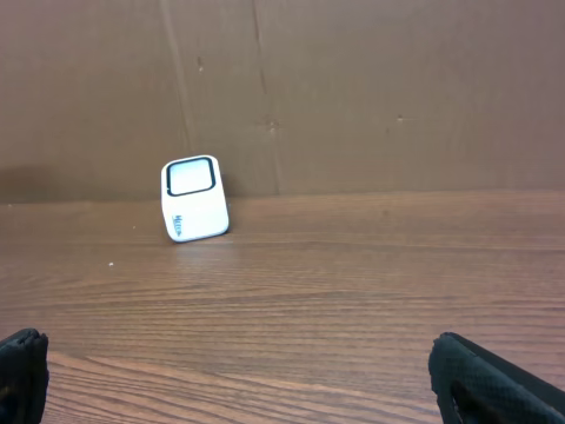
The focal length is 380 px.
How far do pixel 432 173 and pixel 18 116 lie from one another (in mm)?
769

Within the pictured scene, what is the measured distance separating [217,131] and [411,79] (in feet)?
1.000

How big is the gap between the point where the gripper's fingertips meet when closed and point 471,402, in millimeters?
50

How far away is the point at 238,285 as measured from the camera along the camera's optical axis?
17.20 inches

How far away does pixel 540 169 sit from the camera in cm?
55.7

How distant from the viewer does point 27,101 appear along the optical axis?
69.1 cm

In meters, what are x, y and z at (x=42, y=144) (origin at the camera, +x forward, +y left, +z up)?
(0.728, 0.485, 0.137)

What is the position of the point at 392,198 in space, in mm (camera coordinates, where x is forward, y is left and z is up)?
(595, -165, 21)

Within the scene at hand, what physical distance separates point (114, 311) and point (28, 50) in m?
0.534

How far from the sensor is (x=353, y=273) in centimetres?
43.3

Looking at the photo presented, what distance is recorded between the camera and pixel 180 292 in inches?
17.08

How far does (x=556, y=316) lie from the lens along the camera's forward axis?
0.347m

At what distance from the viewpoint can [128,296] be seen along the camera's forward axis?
43.9 centimetres

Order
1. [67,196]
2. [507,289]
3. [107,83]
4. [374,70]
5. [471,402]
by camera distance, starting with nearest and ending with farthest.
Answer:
1. [471,402]
2. [507,289]
3. [374,70]
4. [107,83]
5. [67,196]

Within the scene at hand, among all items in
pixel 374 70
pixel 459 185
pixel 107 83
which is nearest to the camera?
pixel 374 70

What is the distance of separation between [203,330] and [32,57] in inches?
23.93

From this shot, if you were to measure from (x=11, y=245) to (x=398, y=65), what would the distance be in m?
0.672

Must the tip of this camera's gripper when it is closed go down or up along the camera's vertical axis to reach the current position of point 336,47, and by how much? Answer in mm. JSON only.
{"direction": "up", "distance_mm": 264}

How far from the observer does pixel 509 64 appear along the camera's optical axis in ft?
1.667

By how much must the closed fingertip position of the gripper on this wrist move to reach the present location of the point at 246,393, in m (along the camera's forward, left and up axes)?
(0.209, 0.020, -0.111)

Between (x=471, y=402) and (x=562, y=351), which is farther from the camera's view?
(x=562, y=351)

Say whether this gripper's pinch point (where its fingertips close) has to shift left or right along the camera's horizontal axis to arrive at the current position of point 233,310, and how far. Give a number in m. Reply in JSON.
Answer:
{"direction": "left", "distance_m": 0.043}

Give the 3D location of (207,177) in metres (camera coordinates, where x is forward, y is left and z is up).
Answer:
(0.561, 0.112, 0.052)

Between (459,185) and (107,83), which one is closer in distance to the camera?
(459,185)

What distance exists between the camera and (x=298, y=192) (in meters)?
0.653

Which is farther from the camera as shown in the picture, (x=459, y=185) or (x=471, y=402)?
(x=459, y=185)

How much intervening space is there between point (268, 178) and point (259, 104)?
125mm
